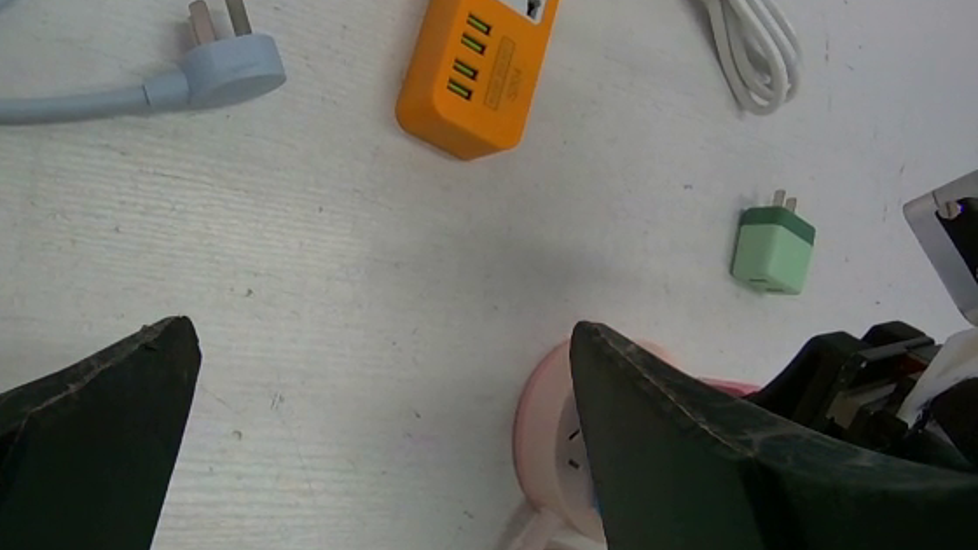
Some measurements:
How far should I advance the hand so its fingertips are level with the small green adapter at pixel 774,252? 17.8 centimetres
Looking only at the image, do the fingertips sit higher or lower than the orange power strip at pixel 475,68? lower
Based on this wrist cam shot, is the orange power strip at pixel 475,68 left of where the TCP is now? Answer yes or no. no
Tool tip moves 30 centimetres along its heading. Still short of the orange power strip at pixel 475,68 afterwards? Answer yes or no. no
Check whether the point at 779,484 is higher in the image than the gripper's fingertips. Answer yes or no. no
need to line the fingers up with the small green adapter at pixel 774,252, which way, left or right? right
